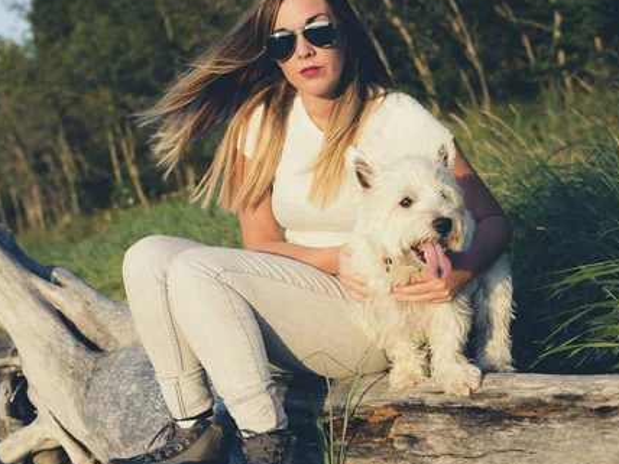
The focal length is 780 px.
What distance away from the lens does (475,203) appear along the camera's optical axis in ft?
11.2

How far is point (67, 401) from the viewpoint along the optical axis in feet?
14.8

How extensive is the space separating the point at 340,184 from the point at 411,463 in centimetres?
123

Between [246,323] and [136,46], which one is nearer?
[246,323]

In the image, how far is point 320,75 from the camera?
3634mm

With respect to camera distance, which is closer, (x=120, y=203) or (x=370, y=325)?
(x=370, y=325)

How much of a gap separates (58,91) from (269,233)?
2955cm

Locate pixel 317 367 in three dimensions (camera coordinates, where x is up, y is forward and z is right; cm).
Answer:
(-60, 346, 3)

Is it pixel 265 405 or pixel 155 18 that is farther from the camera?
pixel 155 18

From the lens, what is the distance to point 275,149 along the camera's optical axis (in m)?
3.76

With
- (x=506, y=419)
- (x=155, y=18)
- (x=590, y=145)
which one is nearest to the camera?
(x=506, y=419)

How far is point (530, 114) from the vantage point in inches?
361

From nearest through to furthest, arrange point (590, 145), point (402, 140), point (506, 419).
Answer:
1. point (506, 419)
2. point (402, 140)
3. point (590, 145)

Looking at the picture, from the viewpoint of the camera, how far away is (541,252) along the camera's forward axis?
14.8ft

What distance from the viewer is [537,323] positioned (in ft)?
13.9

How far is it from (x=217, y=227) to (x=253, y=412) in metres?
5.70

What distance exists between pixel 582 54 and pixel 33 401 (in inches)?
399

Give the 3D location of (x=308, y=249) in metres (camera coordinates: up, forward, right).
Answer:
(-0.08, 3.57, 0.00)

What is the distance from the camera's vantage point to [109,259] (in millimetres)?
11050

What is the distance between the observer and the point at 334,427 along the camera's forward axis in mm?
3275

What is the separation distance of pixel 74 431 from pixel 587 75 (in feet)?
33.0

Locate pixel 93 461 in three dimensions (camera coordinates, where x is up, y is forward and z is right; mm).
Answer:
(-1341, 4547, -1261)

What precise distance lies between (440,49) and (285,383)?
1214 centimetres
